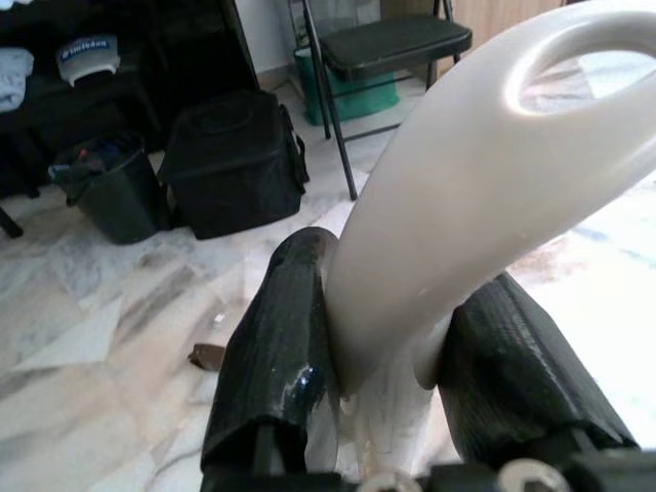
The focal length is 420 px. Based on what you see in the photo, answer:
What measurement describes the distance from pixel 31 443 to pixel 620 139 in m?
1.168

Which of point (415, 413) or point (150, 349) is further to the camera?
point (150, 349)

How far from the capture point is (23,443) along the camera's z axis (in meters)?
0.900

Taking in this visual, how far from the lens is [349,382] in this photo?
6.8cm

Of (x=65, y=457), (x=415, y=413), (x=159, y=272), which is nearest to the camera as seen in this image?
(x=415, y=413)

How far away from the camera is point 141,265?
1256mm

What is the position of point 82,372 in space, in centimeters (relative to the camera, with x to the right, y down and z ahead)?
(-59.3, 31.8, 100.4)

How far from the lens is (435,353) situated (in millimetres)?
67

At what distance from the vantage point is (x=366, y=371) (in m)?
0.066

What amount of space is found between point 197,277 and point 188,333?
0.193m

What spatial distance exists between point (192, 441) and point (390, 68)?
99.7 cm

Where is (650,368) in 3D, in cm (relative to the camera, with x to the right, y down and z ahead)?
(62.9, 24.6, 79.9)

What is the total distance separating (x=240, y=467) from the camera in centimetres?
6.3

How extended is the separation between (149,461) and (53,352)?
0.449m

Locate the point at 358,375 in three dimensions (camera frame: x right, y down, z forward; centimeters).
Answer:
(0.5, 2.2, 6.7)

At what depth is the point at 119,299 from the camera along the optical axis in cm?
116.7

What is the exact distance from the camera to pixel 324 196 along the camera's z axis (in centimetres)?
135.5

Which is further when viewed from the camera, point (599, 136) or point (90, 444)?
point (90, 444)

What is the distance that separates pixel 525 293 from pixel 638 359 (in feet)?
3.196

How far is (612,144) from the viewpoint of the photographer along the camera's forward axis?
6.8 cm

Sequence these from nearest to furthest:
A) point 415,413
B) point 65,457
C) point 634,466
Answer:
point 634,466, point 415,413, point 65,457

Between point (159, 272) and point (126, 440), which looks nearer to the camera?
point (126, 440)

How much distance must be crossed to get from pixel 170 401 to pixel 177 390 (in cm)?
2.7
